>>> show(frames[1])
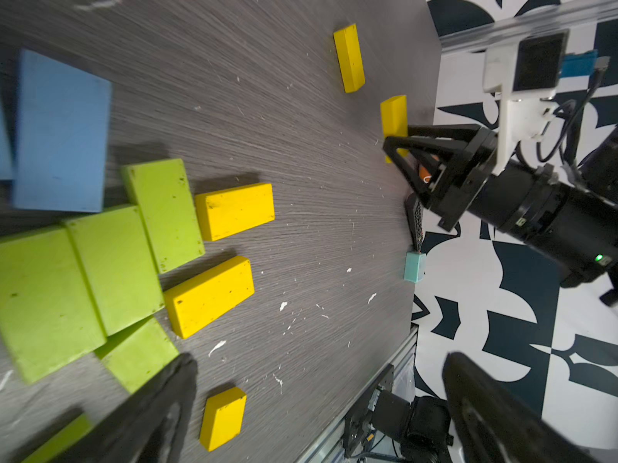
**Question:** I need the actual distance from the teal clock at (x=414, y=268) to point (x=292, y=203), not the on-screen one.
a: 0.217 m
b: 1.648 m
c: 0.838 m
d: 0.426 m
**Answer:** d

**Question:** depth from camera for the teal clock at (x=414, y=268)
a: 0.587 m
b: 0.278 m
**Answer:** a

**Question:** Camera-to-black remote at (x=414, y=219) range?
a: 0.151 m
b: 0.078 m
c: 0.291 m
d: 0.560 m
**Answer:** d

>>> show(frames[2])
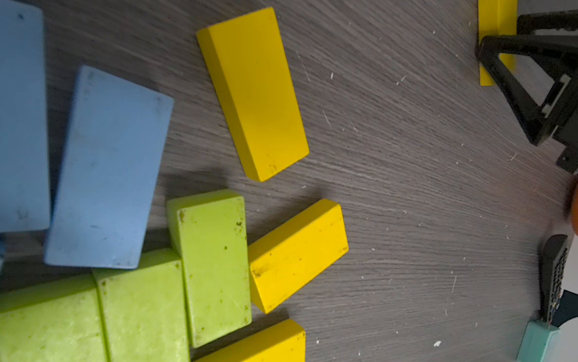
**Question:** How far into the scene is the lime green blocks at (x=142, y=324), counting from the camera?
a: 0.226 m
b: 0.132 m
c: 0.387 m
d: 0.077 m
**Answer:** b

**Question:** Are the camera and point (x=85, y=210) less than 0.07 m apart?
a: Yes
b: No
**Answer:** b

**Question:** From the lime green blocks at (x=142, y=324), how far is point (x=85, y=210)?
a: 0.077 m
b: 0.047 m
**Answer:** b

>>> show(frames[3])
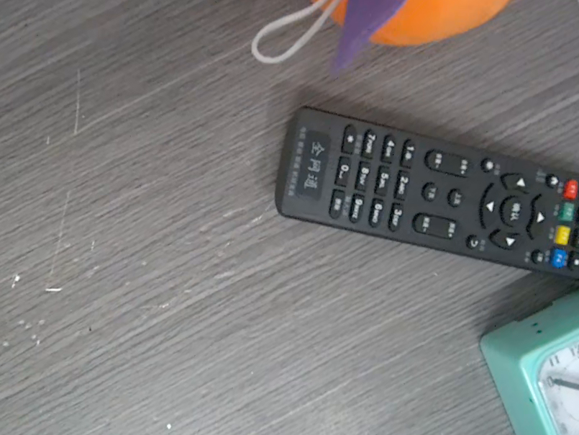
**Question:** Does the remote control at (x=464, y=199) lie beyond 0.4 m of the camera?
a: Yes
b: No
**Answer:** b

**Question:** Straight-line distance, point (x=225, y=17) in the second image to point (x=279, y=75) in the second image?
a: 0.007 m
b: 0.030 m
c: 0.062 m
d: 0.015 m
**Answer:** b

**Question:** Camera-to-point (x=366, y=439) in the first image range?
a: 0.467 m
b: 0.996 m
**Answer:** a

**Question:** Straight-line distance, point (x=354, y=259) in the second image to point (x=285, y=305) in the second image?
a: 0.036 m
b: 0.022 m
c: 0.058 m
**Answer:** c

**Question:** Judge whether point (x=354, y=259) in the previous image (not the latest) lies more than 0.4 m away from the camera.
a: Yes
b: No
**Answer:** b

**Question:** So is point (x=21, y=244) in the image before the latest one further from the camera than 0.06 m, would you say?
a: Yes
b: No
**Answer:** a

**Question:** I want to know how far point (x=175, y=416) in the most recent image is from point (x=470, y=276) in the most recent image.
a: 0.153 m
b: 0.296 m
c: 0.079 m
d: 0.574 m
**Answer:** a

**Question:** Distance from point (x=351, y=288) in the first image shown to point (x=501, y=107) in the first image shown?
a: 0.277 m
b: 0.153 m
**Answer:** a

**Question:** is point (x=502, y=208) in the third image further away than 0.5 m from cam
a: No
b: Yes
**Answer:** a

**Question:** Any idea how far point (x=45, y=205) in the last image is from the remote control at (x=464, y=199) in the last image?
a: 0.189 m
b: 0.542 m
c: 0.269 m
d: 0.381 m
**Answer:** a

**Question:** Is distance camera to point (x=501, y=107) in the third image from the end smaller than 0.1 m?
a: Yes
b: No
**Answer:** b

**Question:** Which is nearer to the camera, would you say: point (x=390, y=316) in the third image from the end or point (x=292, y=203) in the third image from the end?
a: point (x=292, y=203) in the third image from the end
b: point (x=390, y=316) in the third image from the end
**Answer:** a

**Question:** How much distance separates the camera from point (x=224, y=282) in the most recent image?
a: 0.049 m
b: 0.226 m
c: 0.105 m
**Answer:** b

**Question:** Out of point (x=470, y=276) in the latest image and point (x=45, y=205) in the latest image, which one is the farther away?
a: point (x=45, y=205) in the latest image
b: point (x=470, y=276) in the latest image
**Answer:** b

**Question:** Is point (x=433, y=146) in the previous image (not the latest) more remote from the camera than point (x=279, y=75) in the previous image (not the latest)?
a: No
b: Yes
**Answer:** b

